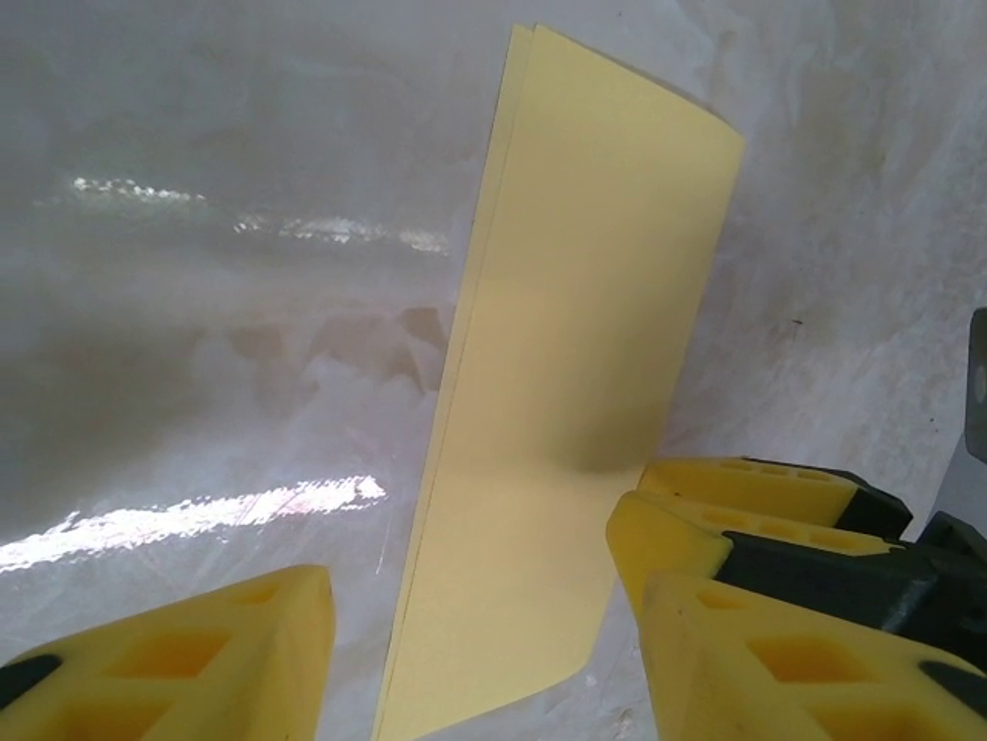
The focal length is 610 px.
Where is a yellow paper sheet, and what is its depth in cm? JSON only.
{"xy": [608, 176], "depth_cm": 15.5}
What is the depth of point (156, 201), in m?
0.093
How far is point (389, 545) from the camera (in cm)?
14.8
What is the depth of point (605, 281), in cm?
16.7
